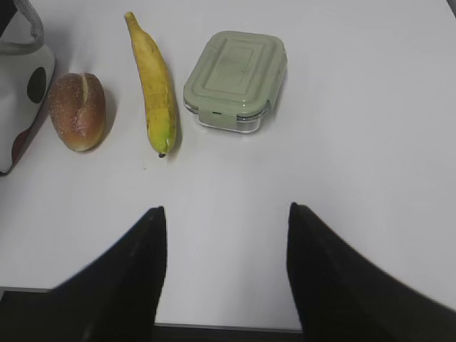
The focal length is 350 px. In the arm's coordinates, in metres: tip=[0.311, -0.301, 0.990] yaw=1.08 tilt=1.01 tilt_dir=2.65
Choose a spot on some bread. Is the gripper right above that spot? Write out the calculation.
Bread: pixel (76, 94)
Where the gripper would land: (221, 329)
Gap right in the picture ≈ -0.172 m
Gap up in the picture ≈ 0.253 m
Picture right, in the arm's axes = (cos(yaw), sin(yaw)) = (cos(1.08), sin(1.08)) = (0.471, 0.882)
Picture up, in the arm's axes = (-sin(yaw), cos(yaw)) = (-0.882, 0.471)
Move = gap right · picture right + gap up · picture up = -0.172 · (0.471, 0.882) + 0.253 · (-0.882, 0.471) = (-0.304, -0.033) m
New position = tip + move = (0.311, -0.301) + (-0.304, -0.033) = (0.007, -0.334) m
Length of the move = √((-0.304)² + (-0.033)²) = 0.306 m
Lined up (within 0.02 m)? 0.306 ≥ 0.02, so no
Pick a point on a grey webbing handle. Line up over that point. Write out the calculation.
Grey webbing handle: pixel (8, 48)
Where the gripper would land: (221, 329)
Gap right in the picture ≈ -0.231 m
Gap up in the picture ≈ 0.271 m
Picture right, in the arm's axes = (cos(yaw), sin(yaw)) = (cos(1.08), sin(1.08)) = (0.471, 0.882)
Picture up, in the arm's axes = (-sin(yaw), cos(yaw)) = (-0.882, 0.471)
Move = gap right · picture right + gap up · picture up = -0.231 · (0.471, 0.882) + 0.271 · (-0.882, 0.471) = (-0.348, -0.076) m
New position = tip + move = (0.311, -0.301) + (-0.348, -0.076) = (-0.037, -0.377) m
Length of the move = √((-0.348)² + (-0.076)²) = 0.356 m
Already lined up (within 0.02 m)? 0.356 ≥ 0.02, so no
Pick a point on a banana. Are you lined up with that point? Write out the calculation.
Banana: pixel (160, 106)
Where the gripper would land: (221, 329)
Gap right in the picture ≈ -0.074 m
Gap up in the picture ≈ 0.247 m
Picture right, in the arm's axes = (cos(yaw), sin(yaw)) = (cos(1.08), sin(1.08)) = (0.471, 0.882)
Picture up, in the arm's axes = (-sin(yaw), cos(yaw)) = (-0.882, 0.471)
Move = gap right · picture right + gap up · picture up = -0.074 · (0.471, 0.882) + 0.247 · (-0.882, 0.471) = (-0.253, 0.051) m
New position = tip + move = (0.311, -0.301) + (-0.253, 0.051) = (0.058, -0.250) m
Length of the move = √((-0.253)² + 0.051²) = 0.258 m
Lined up (within 0.02 m)? 0.258 ≥ 0.02, so no
